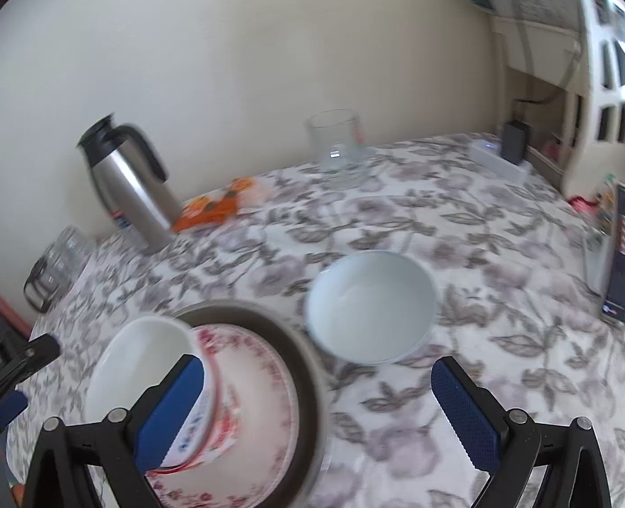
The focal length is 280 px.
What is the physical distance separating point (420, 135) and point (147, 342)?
0.614 m

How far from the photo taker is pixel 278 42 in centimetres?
39.9

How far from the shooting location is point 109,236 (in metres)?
0.618

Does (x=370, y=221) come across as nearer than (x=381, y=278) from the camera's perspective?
No

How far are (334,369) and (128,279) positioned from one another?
0.429m

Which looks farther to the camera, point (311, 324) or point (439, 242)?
point (439, 242)

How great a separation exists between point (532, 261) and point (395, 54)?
0.447m

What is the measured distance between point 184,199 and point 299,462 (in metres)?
0.608

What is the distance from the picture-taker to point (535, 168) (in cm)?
37.3

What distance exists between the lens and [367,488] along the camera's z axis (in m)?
0.158

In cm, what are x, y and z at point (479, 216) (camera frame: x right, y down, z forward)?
(22.8, -5.5, 32.4)

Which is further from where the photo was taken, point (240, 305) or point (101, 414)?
point (240, 305)

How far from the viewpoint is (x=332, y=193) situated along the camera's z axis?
438 mm

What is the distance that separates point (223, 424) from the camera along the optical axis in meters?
0.155

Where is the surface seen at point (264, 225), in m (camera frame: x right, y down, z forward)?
(-0.072, -0.044, 0.410)

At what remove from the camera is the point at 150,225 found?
1.447 feet

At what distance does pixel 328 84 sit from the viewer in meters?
0.467

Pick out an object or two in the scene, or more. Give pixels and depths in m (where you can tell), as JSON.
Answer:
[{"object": "round steel pan", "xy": [307, 363], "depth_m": 0.197}, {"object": "pink-flowered plate", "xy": [265, 390], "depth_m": 0.214}, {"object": "steel thermos jug", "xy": [130, 184], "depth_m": 0.392}, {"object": "power strip", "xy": [497, 157], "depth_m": 0.364}, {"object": "stand", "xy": [596, 262]}, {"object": "glass pitcher", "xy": [336, 149]}]
